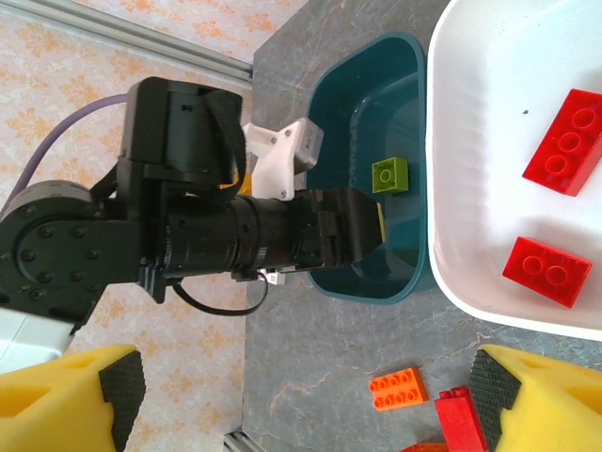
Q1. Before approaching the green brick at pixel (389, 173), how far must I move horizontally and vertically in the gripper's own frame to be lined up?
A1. 3.3 inches right / 1.7 inches down

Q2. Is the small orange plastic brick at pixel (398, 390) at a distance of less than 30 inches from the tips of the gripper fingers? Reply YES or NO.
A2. YES

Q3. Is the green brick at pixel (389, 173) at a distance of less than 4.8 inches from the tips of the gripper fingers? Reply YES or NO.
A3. NO

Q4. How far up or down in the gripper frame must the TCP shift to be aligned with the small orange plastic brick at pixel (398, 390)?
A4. 9.3 inches down

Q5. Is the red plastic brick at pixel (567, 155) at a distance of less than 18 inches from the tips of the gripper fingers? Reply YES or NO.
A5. YES

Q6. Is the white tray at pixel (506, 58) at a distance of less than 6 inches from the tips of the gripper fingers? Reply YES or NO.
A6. NO

